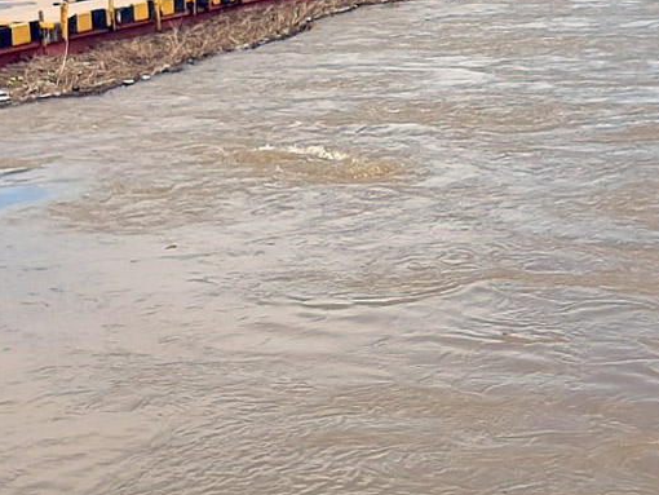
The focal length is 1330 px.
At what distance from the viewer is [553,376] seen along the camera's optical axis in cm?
619

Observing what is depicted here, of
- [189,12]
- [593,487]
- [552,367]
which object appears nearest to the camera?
[593,487]

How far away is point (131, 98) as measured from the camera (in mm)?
13856

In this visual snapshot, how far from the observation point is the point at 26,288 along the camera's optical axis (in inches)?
304

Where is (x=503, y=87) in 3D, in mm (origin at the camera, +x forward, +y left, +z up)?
(13755, -1820, 1677)

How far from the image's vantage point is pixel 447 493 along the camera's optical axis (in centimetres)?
518

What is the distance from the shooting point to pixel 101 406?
6.09 metres

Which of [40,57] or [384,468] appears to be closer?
[384,468]

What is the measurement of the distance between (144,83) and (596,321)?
8.91 metres

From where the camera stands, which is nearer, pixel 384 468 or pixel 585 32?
pixel 384 468

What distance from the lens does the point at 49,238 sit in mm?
8754

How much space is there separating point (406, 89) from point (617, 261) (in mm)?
6249

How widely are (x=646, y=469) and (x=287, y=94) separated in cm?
910

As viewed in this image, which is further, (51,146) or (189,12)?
(189,12)

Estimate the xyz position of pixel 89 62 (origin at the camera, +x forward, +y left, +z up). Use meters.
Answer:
(15.17, 2.72, 2.11)

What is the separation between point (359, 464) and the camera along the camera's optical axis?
5461 mm

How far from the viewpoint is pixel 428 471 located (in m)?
5.37

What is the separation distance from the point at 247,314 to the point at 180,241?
156 cm

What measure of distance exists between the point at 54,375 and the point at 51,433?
670 millimetres

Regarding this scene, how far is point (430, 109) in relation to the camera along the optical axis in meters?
12.7

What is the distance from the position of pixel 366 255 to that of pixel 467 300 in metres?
1.00

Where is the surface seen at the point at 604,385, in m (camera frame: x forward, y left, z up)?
(6.08, -1.27, -0.64)

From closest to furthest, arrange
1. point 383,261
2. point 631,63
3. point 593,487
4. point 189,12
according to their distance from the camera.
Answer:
point 593,487 → point 383,261 → point 631,63 → point 189,12
